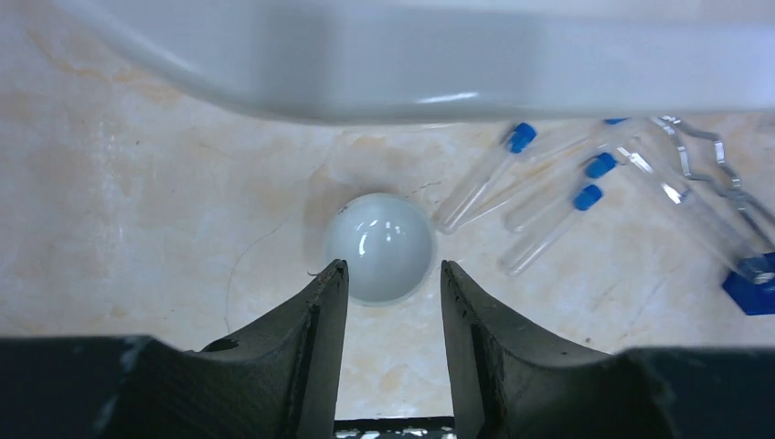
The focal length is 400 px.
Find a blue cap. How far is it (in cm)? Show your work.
Pixel: (523, 136)
Opposite edges: (509, 148), (531, 126)
Apparent span = sqrt((531 - 509)^2 + (148 - 126)^2) = 31 px
Physical span: about 1.9 cm
Distance from the camera = focal length * physical span / apparent span = 400 * 1.9 / 31 = 24.5 cm
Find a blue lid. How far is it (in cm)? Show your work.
Pixel: (604, 164)
Opposite edges: (586, 175), (612, 156)
Apparent span = sqrt((612 - 586)^2 + (175 - 156)^2) = 32 px
Physical span: about 2.1 cm
Distance from the camera = focal length * physical span / apparent span = 400 * 2.1 / 32 = 26.2 cm
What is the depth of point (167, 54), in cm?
18.9
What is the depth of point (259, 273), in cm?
22.3
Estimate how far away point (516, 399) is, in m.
0.058
